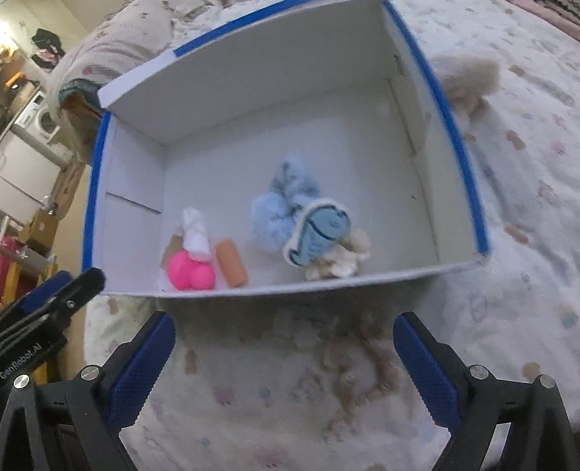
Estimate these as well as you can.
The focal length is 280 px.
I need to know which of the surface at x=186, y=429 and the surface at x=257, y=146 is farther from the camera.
surface at x=257, y=146

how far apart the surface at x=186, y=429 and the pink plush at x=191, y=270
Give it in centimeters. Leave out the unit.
17.5

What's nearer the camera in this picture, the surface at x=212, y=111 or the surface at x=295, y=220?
surface at x=295, y=220

